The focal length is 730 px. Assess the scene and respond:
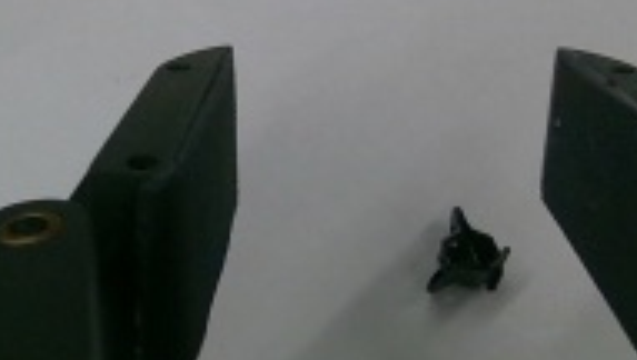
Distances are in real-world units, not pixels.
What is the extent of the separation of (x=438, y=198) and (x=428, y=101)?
0.075 feet

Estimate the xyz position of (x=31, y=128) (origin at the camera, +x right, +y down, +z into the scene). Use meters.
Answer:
(-0.062, -0.012, 0.160)

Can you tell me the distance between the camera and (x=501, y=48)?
0.162 meters

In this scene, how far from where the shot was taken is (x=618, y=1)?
0.166 meters

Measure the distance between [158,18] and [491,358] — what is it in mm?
106

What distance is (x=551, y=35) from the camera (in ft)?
0.533

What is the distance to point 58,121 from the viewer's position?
160mm

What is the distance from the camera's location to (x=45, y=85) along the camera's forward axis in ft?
0.541

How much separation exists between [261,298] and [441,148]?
48 mm

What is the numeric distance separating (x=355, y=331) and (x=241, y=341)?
0.021 metres

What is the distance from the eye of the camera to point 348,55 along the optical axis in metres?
0.163

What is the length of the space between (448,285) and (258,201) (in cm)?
4.1

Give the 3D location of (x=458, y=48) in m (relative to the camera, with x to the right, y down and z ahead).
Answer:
(0.032, -0.030, 0.162)

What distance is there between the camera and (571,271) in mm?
139

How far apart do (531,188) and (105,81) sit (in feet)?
0.316

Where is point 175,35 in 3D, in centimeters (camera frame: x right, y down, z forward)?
(-3.4, -3.4, 16.9)

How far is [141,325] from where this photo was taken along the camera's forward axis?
0.075 metres

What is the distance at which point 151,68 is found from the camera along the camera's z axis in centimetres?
16.5
